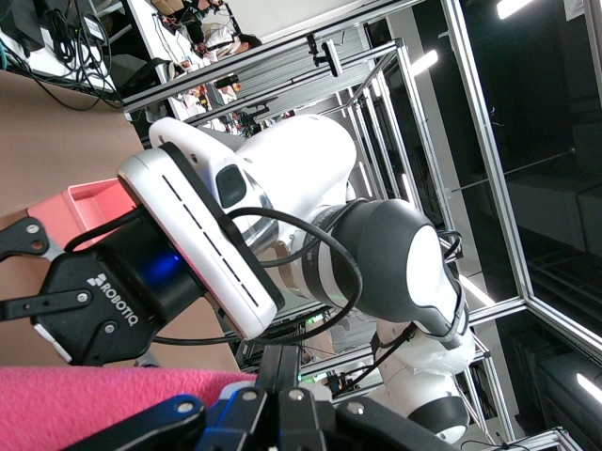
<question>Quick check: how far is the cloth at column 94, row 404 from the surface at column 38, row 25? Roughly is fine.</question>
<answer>116 centimetres</answer>
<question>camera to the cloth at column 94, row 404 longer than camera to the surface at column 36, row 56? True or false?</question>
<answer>False</answer>
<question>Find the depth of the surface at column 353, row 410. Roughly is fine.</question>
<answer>11 centimetres</answer>
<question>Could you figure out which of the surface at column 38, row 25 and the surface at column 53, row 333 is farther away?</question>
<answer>The surface at column 38, row 25</answer>
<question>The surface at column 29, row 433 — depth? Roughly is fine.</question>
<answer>12 centimetres</answer>
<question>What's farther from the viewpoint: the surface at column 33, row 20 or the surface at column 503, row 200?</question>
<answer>The surface at column 503, row 200</answer>
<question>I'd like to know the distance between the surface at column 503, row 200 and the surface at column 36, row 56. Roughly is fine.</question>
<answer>146 centimetres</answer>
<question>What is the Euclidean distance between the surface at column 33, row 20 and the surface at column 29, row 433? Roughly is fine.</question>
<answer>116 centimetres</answer>
